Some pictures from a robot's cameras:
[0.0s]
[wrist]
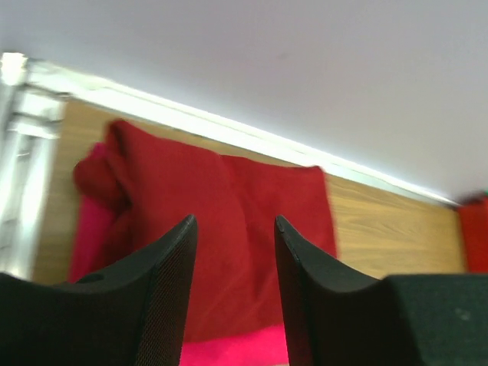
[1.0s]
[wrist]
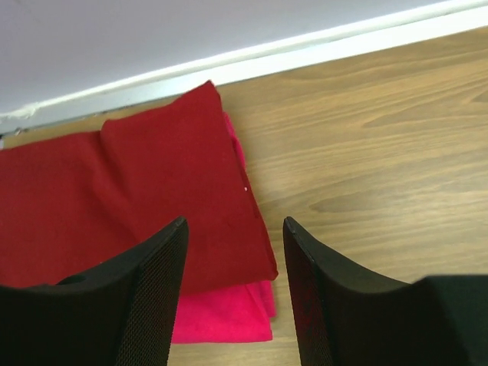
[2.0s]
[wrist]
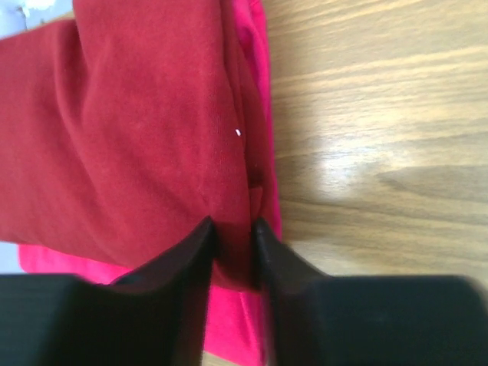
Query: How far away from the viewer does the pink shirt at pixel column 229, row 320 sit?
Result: 17.1cm
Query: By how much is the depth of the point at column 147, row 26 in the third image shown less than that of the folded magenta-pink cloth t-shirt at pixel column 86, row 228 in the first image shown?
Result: 7.9cm
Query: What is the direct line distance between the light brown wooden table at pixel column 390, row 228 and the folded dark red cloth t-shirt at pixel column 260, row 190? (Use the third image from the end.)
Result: 35.0cm
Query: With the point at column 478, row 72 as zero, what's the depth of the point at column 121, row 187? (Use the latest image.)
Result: 4.1cm
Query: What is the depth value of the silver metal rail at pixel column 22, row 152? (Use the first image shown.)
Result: 25.8cm
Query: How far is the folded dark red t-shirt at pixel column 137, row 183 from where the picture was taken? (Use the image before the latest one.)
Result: 26.9cm
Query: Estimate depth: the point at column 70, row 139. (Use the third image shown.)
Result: 18.7cm
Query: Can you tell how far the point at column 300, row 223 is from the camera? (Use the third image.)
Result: 17.3cm
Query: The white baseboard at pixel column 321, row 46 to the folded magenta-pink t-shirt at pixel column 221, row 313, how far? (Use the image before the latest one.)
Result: 27.8cm
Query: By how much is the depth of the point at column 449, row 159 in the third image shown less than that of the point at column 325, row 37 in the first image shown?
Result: 11.5cm
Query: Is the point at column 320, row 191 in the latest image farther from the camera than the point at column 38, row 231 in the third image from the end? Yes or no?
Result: no
